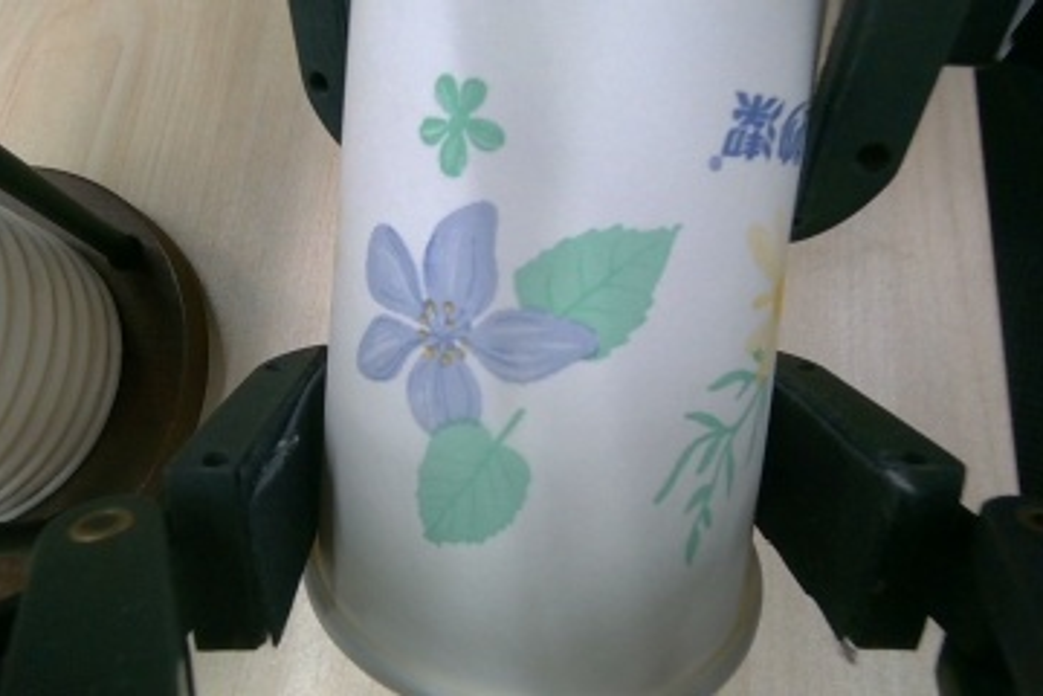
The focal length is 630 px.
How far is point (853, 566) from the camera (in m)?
0.064
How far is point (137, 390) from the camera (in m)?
0.140
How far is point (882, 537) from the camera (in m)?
0.060
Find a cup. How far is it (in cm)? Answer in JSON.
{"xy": [554, 291], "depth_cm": 5.4}
